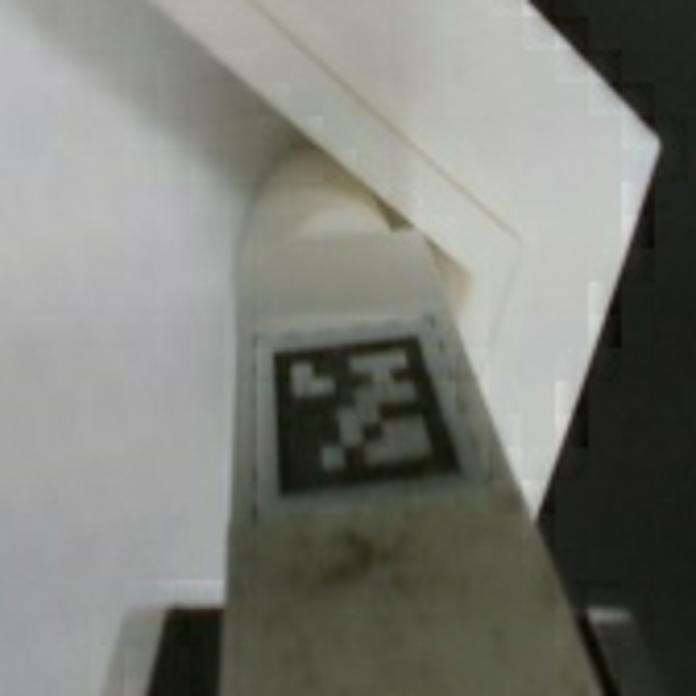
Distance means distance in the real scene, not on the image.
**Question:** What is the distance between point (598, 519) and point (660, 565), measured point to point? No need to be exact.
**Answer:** 2 centimetres

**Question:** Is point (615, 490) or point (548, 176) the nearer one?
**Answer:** Point (548, 176)

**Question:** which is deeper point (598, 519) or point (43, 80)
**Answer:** Point (598, 519)

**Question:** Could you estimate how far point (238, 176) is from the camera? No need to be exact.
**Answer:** 13 centimetres

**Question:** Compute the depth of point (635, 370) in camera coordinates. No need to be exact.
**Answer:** 16 centimetres

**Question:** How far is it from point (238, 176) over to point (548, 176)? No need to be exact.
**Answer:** 6 centimetres

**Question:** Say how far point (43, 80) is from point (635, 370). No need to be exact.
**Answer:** 14 centimetres

